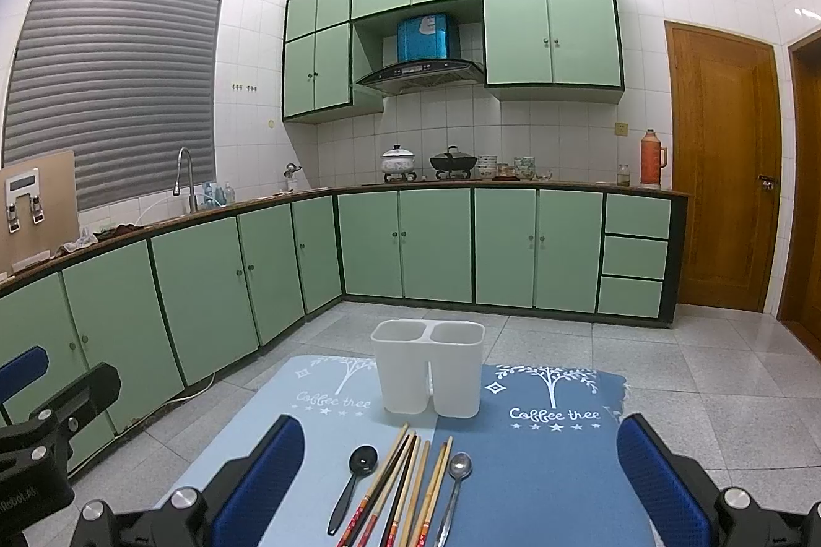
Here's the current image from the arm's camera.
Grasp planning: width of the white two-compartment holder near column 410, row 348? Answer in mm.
Close to 142 mm.
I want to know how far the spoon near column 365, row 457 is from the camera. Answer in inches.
Maybe 17.3 in.
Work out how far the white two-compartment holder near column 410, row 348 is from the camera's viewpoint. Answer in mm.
Around 498 mm.
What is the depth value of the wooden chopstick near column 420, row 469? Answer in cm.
Estimated at 43.1 cm.
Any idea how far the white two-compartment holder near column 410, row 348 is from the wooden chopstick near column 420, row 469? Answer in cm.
About 15.8 cm apart.
